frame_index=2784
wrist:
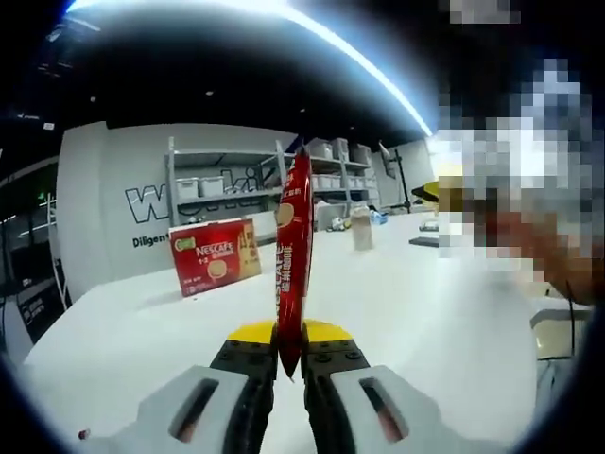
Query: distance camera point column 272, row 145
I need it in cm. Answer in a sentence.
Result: The camera sees point column 272, row 145 at a depth of 340 cm.
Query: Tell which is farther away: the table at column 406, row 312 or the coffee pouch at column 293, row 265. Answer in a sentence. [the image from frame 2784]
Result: Out of the table at column 406, row 312 and the coffee pouch at column 293, row 265, the one further from the camera is the table.
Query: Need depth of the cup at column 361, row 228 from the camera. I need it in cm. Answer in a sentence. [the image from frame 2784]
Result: The camera's distance to the cup at column 361, row 228 comes out to 69 cm.
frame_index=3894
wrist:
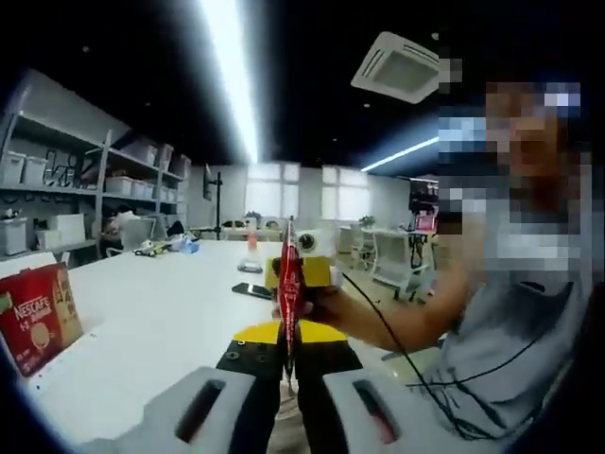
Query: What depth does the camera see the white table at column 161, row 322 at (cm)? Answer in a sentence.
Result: Seen from the camera, the white table at column 161, row 322 lies at a depth of 36 cm.
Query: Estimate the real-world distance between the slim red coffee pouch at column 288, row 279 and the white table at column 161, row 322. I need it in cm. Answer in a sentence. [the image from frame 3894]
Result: The 3D distance between the slim red coffee pouch at column 288, row 279 and the white table at column 161, row 322 comes to 44 cm.
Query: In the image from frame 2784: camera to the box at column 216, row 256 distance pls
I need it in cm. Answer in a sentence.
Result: In camera coordinates, the box at column 216, row 256 has a depth of 50 cm.
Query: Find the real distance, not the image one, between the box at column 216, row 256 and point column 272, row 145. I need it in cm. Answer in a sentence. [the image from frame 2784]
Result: Going straight from the box at column 216, row 256 to point column 272, row 145 covers 333 cm.
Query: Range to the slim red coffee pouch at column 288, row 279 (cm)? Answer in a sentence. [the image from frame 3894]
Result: From where the picture was taken, the slim red coffee pouch at column 288, row 279 is about 13 cm away.
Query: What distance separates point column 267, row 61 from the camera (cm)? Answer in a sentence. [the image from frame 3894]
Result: Along the camera's viewing axis, point column 267, row 61 is 162 cm out.
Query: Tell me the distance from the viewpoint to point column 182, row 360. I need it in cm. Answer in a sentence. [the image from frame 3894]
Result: The scene depth at point column 182, row 360 is 26 cm.
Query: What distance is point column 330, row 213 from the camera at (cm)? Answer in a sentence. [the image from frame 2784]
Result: The image puts point column 330, row 213 at a depth of 242 cm.
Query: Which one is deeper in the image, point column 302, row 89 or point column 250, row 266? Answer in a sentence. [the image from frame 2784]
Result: Between point column 250, row 266 and point column 302, row 89, the greater distance from the camera belongs to point column 302, row 89.
